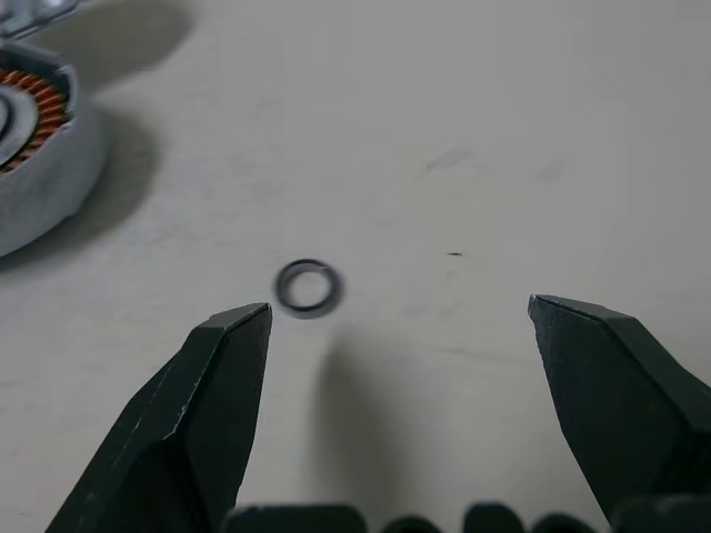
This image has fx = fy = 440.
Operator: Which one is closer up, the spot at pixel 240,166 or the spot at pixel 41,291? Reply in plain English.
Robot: The spot at pixel 41,291 is nearer.
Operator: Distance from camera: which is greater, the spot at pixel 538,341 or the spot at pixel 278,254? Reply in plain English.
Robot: The spot at pixel 278,254 is farther.
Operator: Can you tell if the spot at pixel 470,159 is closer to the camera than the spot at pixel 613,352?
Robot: no
